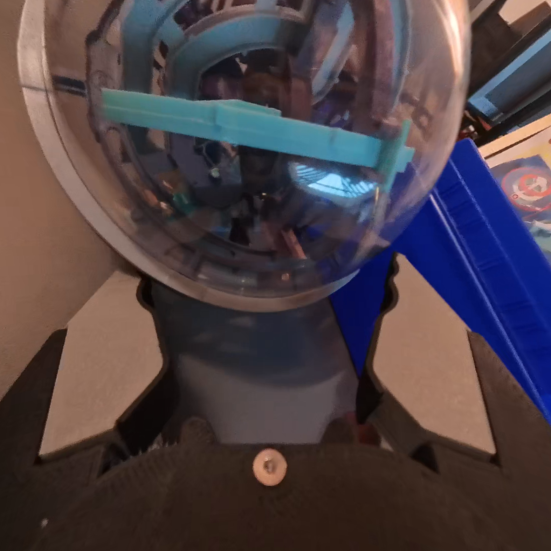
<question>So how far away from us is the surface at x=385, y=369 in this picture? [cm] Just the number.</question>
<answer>7.3</answer>
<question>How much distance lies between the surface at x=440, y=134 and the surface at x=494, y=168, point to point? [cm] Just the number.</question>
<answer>33.1</answer>
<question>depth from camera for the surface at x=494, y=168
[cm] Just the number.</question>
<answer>33.7</answer>
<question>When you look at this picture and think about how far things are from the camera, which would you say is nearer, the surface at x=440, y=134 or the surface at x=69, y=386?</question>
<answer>surface at x=69, y=386</answer>
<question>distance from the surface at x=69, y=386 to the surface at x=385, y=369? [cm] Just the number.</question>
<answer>7.8</answer>
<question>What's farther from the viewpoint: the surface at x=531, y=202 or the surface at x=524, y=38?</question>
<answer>surface at x=524, y=38</answer>
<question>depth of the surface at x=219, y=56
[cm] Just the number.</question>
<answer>7.2</answer>
